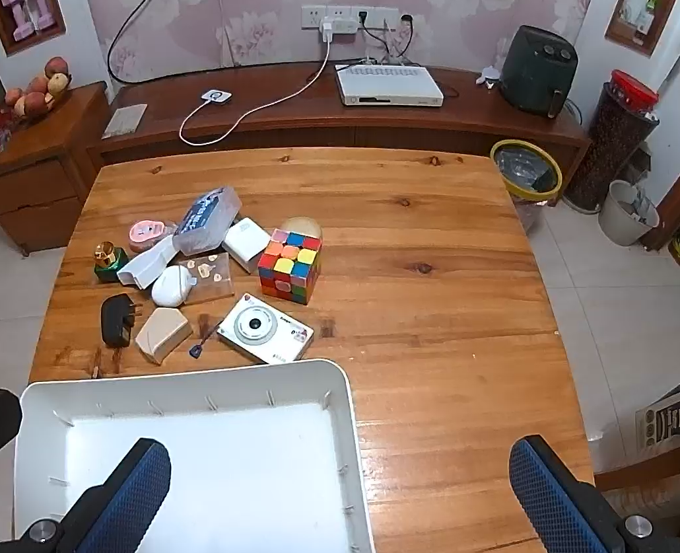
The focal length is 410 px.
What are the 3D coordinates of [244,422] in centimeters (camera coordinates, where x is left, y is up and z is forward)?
(9.3, -14.0, 36.9)

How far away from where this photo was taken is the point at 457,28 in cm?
126.8

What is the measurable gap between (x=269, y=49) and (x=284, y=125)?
1.378ft

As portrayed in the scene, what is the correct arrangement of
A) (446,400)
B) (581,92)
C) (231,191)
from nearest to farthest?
(446,400) < (231,191) < (581,92)

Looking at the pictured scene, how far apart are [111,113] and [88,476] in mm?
1307

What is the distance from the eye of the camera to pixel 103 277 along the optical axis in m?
0.448

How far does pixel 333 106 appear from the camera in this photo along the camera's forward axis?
1190 mm

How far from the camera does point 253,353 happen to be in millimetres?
395

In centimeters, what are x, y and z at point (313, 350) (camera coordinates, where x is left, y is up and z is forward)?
(2.8, -7.7, 42.1)

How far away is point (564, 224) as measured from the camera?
147.5 cm

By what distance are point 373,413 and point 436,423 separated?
65 mm

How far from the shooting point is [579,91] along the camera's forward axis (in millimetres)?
1350

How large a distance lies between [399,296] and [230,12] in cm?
125.0

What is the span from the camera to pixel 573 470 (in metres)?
0.351

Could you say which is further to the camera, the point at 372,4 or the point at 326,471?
the point at 372,4

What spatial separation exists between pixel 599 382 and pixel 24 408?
141.4 cm

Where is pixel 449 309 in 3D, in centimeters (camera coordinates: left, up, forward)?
(-12.6, -3.7, 45.9)

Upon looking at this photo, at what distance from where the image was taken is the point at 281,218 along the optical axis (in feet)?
1.723

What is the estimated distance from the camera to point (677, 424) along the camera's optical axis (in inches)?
32.19

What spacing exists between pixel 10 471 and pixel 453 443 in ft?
4.149

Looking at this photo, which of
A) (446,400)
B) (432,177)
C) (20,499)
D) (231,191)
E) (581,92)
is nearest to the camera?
(20,499)

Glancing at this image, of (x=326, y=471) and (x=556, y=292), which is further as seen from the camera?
(x=556, y=292)

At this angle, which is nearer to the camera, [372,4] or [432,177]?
[432,177]
